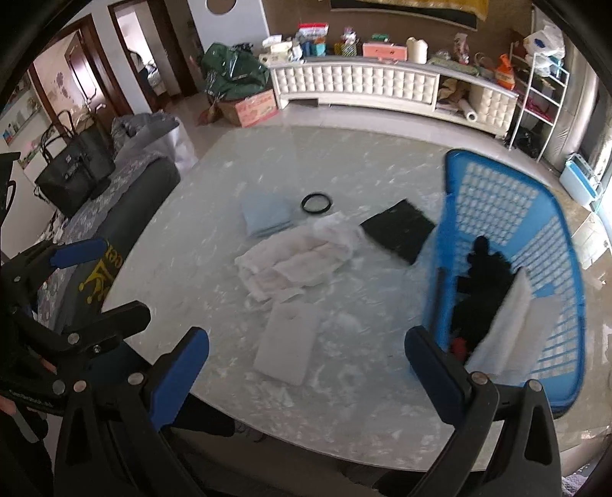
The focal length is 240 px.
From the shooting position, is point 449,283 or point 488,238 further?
point 488,238

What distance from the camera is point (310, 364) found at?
242mm

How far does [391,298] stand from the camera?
26.6 cm

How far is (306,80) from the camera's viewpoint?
1.20 meters

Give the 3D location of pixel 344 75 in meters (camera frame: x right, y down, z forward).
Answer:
(0.227, -1.158, 1.112)

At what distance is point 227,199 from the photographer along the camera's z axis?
39.6 centimetres

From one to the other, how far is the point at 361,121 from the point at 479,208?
1.26 meters

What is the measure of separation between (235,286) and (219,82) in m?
1.61

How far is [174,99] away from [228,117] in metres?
2.22

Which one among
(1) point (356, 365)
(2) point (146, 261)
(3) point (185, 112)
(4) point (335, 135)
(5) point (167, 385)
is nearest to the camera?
(5) point (167, 385)

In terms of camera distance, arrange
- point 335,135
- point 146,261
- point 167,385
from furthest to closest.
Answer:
point 335,135 > point 146,261 > point 167,385

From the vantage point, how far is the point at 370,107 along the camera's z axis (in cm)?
131.7

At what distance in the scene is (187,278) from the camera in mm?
324

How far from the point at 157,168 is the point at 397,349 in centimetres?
78.7

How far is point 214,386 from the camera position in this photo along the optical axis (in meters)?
0.24

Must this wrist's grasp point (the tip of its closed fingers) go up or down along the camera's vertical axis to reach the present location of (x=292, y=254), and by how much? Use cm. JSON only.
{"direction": "up", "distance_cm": 4.5}

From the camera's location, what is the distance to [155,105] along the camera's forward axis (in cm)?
182.0

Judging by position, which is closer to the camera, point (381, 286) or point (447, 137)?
point (381, 286)

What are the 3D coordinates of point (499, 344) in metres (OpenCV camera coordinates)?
(0.159, 0.070, 0.137)

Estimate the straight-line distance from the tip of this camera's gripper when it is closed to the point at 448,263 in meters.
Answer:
0.10

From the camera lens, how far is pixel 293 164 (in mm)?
419

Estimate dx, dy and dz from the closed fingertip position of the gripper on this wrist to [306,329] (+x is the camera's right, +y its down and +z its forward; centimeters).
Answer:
(-0.4, 4.4, 13.4)

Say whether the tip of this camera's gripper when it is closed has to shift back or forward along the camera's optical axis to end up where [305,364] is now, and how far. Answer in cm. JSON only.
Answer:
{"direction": "forward", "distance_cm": 11.3}

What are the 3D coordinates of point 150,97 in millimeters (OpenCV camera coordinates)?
(-1829, -1894, 1748)

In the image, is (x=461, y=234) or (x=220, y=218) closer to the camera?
(x=461, y=234)

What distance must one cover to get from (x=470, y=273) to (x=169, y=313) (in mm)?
418

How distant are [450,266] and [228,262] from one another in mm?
285
